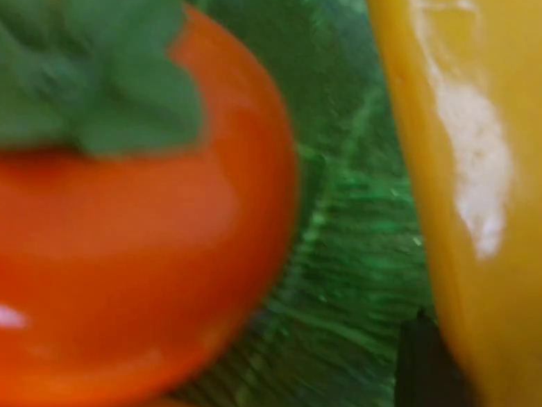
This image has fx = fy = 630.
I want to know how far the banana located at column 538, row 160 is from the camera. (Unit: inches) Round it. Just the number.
3
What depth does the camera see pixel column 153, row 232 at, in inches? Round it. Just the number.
3
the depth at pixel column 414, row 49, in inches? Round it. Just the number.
3
